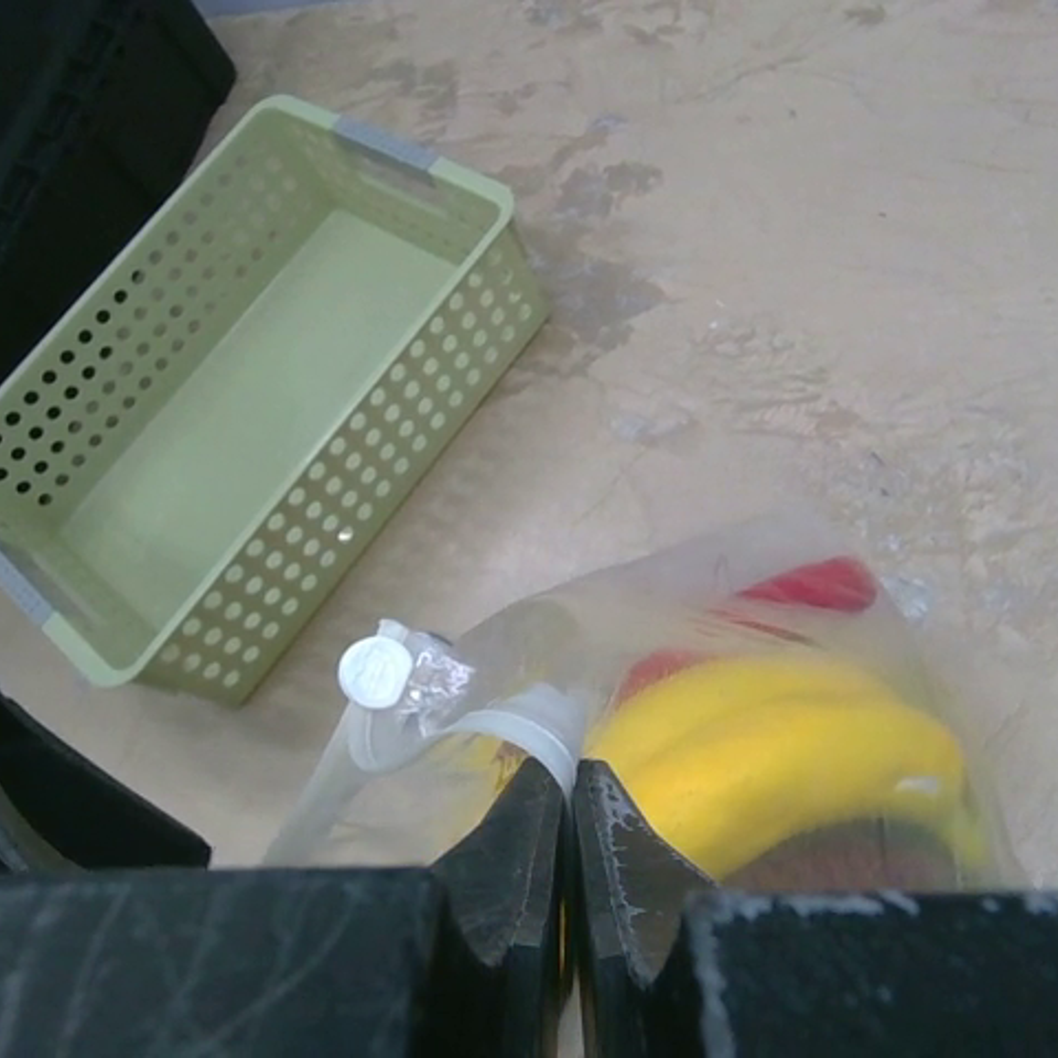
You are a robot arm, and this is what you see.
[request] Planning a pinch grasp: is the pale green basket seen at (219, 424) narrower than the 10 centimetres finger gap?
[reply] no
